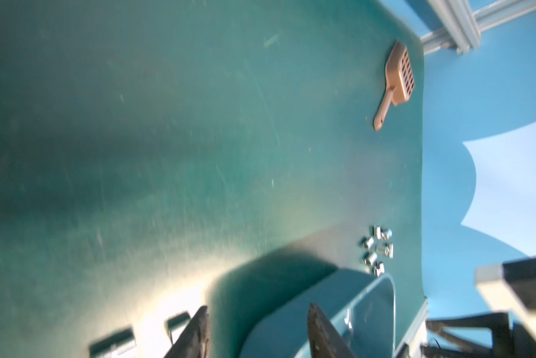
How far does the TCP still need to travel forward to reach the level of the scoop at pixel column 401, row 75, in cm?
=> 35.2 cm ahead.
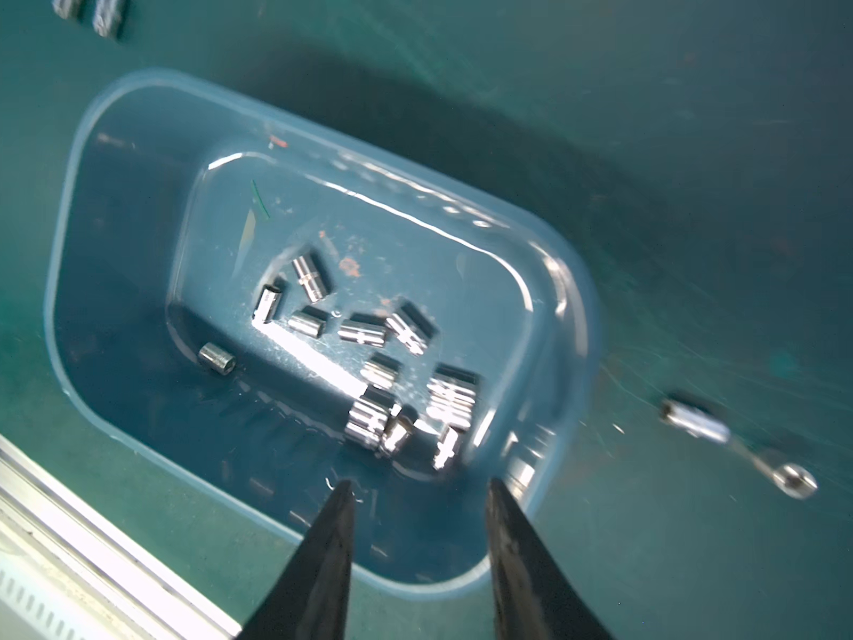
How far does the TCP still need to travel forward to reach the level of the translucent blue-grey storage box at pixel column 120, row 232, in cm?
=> 12.3 cm ahead.
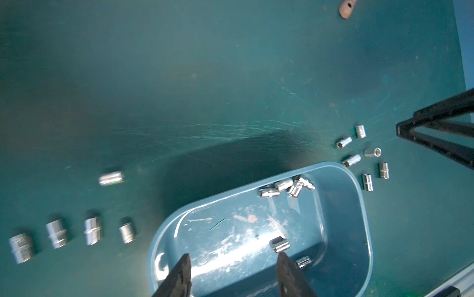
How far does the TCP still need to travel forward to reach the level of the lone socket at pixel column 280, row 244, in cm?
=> 9.6 cm ahead.
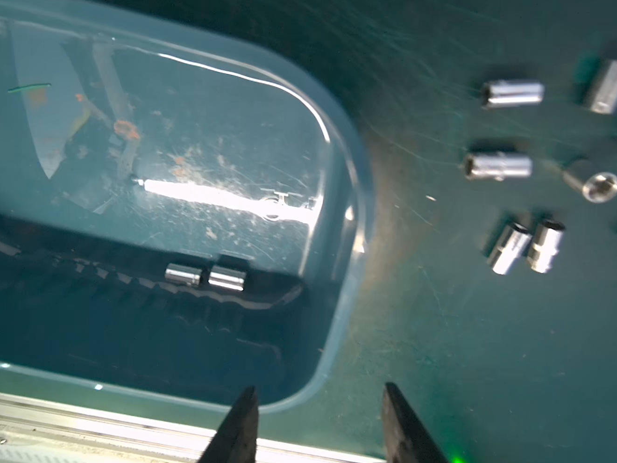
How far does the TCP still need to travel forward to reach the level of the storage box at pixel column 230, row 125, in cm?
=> 10.3 cm ahead.
